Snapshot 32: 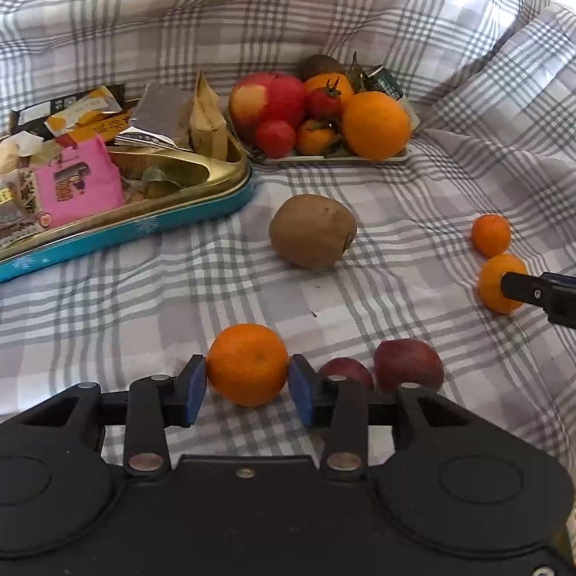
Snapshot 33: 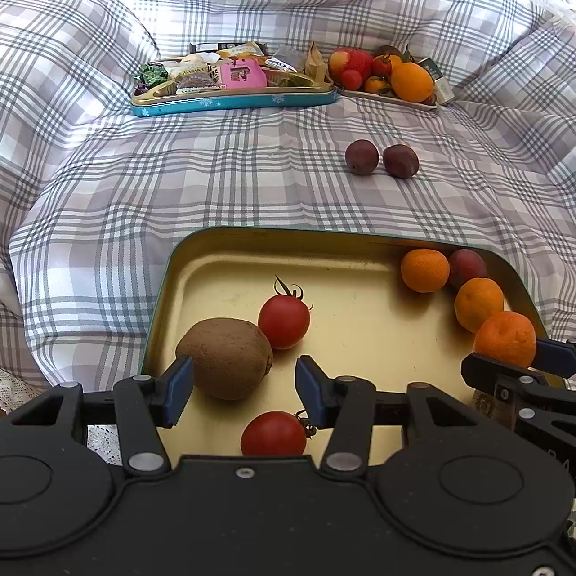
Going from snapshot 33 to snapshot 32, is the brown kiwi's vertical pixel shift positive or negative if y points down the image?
Negative.
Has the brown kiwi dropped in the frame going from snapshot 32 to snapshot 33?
Yes.
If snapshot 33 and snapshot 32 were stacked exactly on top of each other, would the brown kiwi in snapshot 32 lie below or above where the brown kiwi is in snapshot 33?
Above.
